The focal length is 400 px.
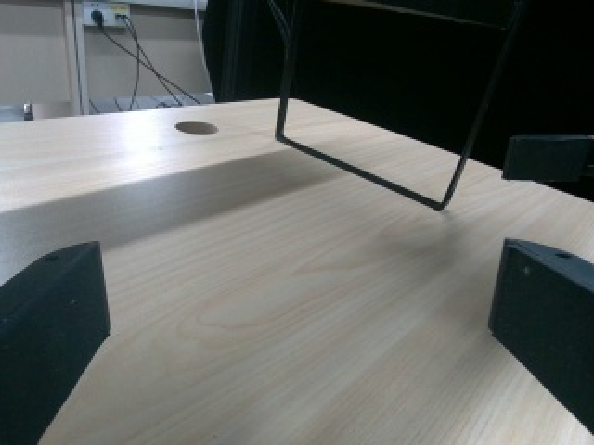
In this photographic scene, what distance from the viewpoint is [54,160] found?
31.5 cm

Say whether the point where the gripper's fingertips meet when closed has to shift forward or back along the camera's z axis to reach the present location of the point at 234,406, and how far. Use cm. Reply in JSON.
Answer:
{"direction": "forward", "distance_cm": 3.6}

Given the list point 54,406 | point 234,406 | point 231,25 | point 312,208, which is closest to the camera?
point 54,406

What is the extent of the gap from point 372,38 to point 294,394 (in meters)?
1.090

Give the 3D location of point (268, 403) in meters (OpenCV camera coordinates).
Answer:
(-0.011, 0.069, 0.154)

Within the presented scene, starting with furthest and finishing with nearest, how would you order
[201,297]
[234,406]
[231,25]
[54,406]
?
[231,25], [201,297], [234,406], [54,406]

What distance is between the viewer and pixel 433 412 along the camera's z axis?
16.5 centimetres

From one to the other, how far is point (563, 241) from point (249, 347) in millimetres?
285

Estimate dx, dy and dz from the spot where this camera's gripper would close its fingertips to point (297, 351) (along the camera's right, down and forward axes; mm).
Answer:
(0, 50, 66)

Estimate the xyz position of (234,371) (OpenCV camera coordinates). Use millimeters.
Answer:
(-26, 61, 164)

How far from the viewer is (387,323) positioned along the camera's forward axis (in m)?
0.207

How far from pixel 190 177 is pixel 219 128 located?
149mm

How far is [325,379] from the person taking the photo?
0.169 meters

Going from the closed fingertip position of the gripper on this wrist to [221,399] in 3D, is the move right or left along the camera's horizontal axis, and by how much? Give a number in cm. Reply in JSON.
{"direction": "left", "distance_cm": 2.9}

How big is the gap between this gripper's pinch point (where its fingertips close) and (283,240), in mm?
150

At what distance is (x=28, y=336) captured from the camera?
0.198 ft

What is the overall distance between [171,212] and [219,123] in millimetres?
236

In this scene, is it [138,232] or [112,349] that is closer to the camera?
[112,349]

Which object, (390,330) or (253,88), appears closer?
(390,330)

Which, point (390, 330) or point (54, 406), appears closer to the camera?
point (54, 406)

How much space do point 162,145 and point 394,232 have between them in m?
0.234

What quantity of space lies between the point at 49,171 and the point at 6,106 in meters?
1.370

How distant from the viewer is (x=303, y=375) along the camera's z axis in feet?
0.554

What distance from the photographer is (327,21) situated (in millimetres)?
1149

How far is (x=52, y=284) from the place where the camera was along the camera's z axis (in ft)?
0.222

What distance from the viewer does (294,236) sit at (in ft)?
0.884

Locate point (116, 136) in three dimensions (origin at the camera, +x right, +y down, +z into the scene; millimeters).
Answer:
(-179, -85, 385)
